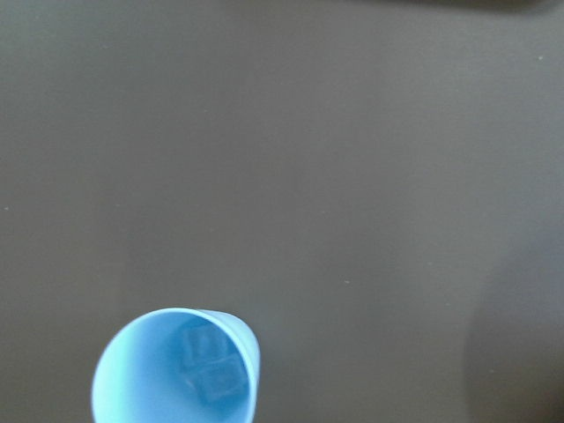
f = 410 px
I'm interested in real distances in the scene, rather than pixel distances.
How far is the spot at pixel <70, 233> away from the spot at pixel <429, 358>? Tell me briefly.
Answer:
I get 256 mm.
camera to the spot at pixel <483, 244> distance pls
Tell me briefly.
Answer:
263 mm.
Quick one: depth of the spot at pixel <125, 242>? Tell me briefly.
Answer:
It's roughly 284 mm from the lens.
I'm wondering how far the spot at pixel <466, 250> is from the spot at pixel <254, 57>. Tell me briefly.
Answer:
198 mm
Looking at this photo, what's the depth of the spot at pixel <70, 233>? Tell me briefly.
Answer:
I'd say 288 mm.
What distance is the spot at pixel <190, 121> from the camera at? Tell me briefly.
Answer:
About 292 mm.
